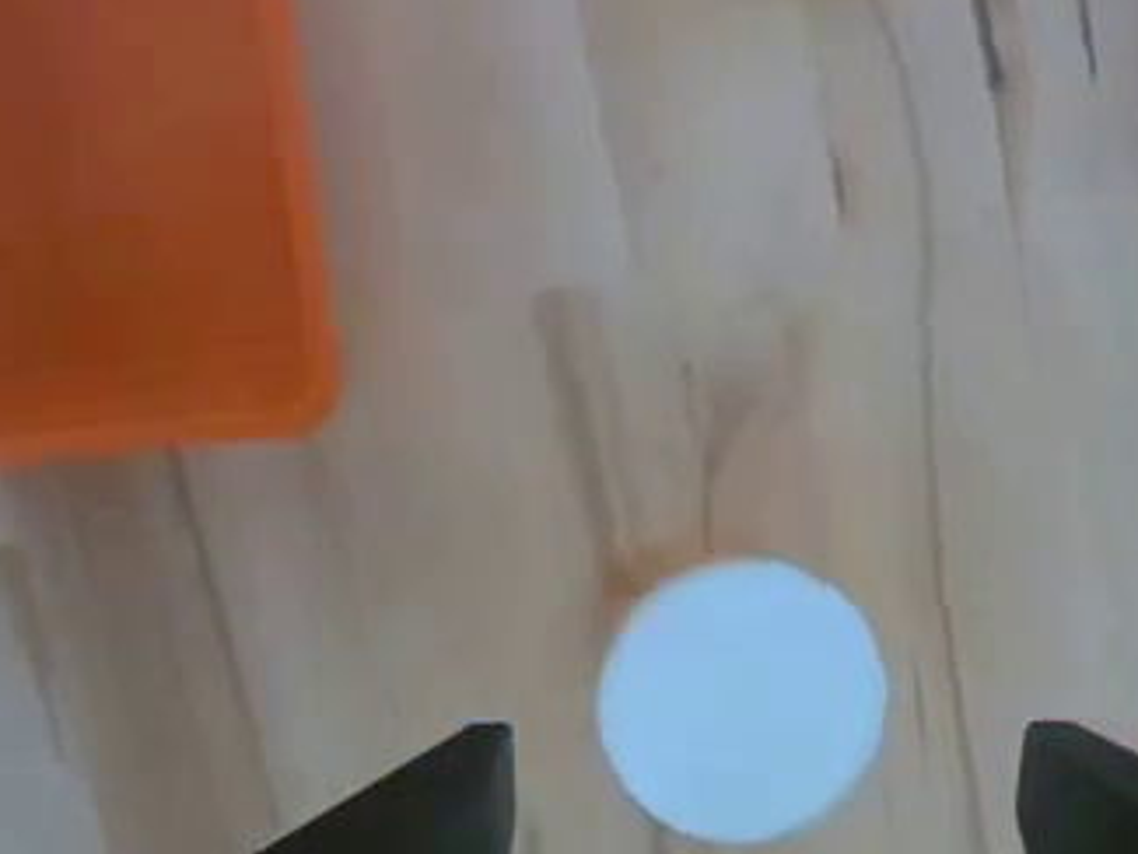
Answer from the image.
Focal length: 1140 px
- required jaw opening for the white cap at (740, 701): 4.5 cm
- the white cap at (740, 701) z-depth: 17.6 cm
